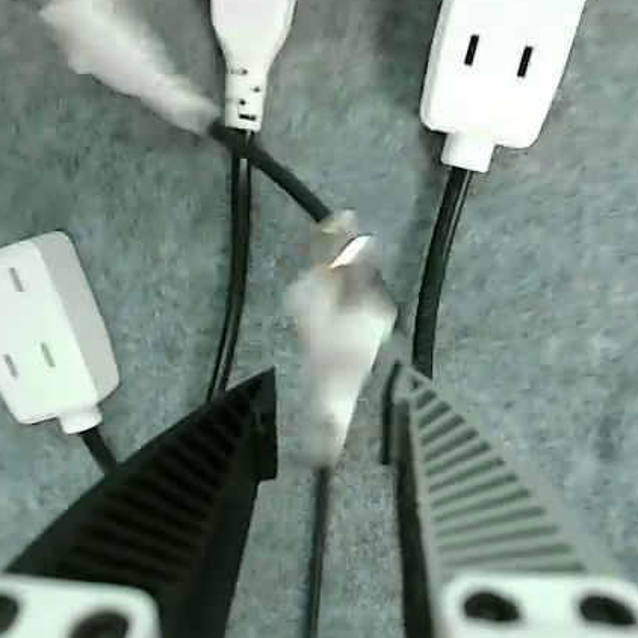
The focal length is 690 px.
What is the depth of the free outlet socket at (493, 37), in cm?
15.2
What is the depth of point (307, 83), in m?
0.182
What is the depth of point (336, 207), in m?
0.186
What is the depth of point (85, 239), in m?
0.199
